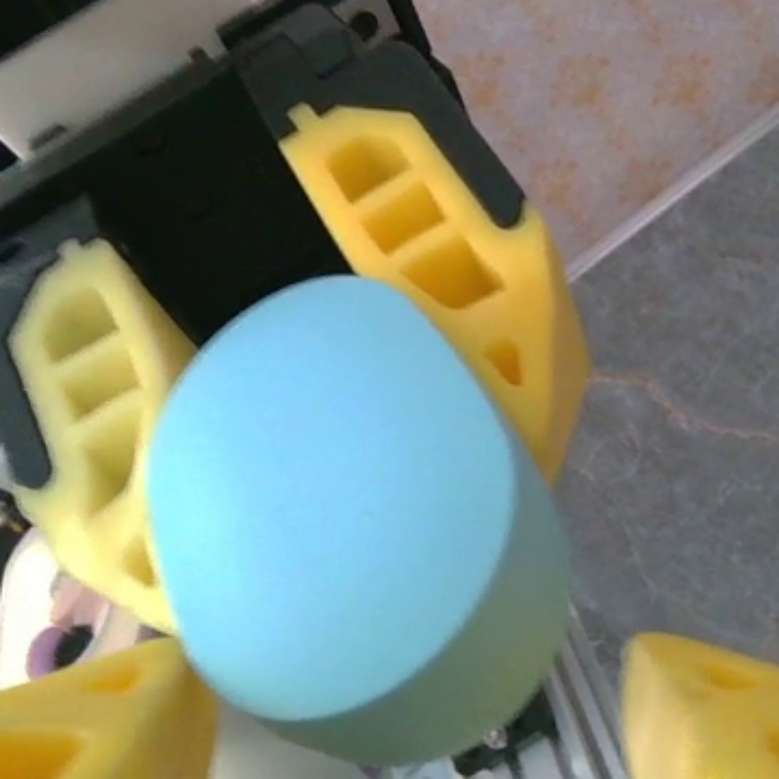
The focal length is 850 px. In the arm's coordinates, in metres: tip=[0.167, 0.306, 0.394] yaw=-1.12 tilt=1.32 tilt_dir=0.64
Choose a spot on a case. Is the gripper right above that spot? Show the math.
Case: pixel (337, 493)
Going straight down, the gripper lands at: (424, 674)
Error right in the image ≈ 0.006 m, after correcting for the viewing angle (in raw pixels, the point is left of the landing spot)
Error up in the image ≈ 0.008 m
Image right, in the arm's axes = (cos(yaw), sin(yaw)) = (cos(-1.12), sin(-1.12)) = (0.436, -0.900)
Image up, in the arm's axes = (-sin(yaw), cos(yaw)) = (0.900, 0.436)
Move = error right × image right + error up × image up = 0.006 × (0.436, -0.900) + 0.008 × (0.900, 0.436) = (0.010, -0.002) m
Goal = tip + move = (0.167, 0.306) + (0.010, -0.002) = (0.177, 0.304) m
Length of the move = √(0.010² + (-0.002)²) = 0.010 m
Lined up (within 0.02 m)? 0.010 < 0.02, so yes
